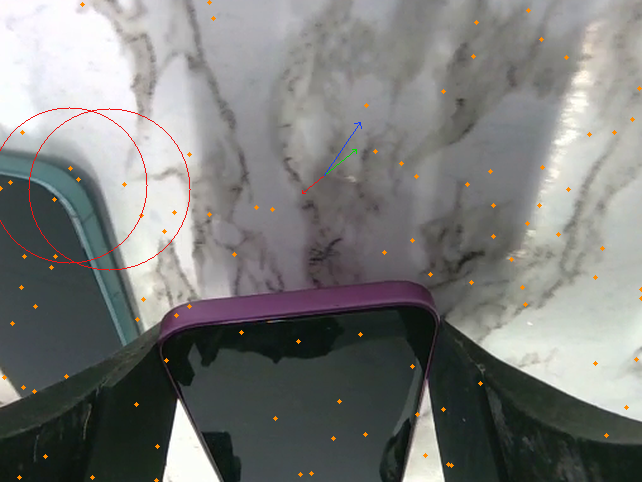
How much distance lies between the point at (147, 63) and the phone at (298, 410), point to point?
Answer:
106 mm.
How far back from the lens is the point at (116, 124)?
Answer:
131 mm.
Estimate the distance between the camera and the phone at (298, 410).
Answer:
152 mm.
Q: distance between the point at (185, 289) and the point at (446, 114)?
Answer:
101 mm.
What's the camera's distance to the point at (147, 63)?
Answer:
119 mm.
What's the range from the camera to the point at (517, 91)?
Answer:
104 mm.
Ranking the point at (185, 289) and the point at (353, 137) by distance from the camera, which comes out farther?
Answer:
The point at (185, 289).
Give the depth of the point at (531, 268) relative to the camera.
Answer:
131 mm.
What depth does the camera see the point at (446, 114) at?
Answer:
111 mm.
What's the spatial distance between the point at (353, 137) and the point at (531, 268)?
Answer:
59 mm.
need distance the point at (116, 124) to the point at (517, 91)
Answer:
98 mm.
